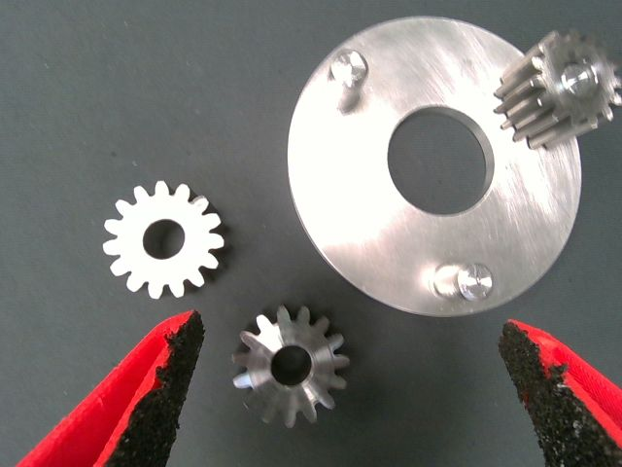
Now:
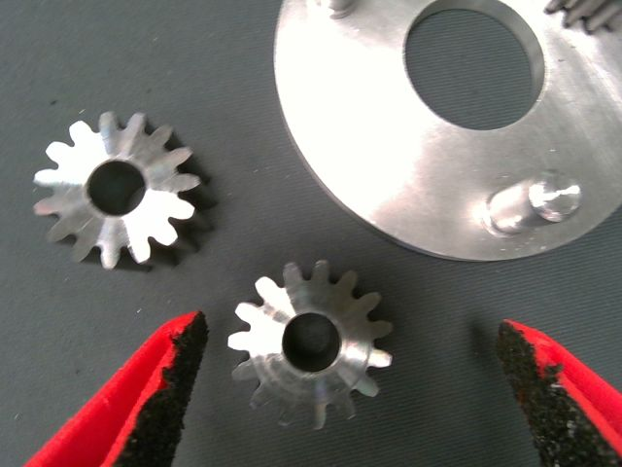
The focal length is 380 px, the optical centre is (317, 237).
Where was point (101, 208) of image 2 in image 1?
[151, 253]
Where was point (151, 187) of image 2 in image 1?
[188, 241]
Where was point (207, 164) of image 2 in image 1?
[227, 217]
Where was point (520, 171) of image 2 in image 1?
[463, 251]
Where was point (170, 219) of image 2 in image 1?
[201, 267]
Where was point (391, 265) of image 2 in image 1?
[357, 309]
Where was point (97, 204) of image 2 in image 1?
[149, 250]
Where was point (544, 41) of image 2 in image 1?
[496, 150]
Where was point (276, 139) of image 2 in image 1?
[282, 203]
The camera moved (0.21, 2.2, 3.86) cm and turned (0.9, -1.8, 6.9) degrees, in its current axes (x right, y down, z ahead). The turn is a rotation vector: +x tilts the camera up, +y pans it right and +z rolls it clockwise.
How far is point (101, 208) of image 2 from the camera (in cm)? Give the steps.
Same point in image 1: (151, 253)
Lens distortion: small
Without the rotation = (151, 253) rotated by (-0.9, 1.8, -6.9) degrees = (168, 278)
Shift in y = 278 - 208 = 70 px
Pixels from centre = 278 - 237 = 41 px
Depth = (focal length * move down - pixels from centre * move ahead) / shift = (380 * 2.2 - 41 * 3.86) / 70 = (836 - 158.26) / 70 = 677.74 / 70 = 9.7 cm
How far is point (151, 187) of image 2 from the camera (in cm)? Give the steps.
Same point in image 1: (188, 241)
Lens distortion: small
Without the rotation = (188, 241) rotated by (-0.9, 1.8, -6.9) degrees = (203, 261)
Shift in y = 261 - 187 = 74 px
Pixels from centre = 261 - 237 = 24 px
Depth = (focal length * move down - pixels from centre * move ahead) / shift = (380 * 2.2 - 24 * 3.86) / 74 = (836 - 92.64) / 74 = 743.36 / 74 = 10.0 cm
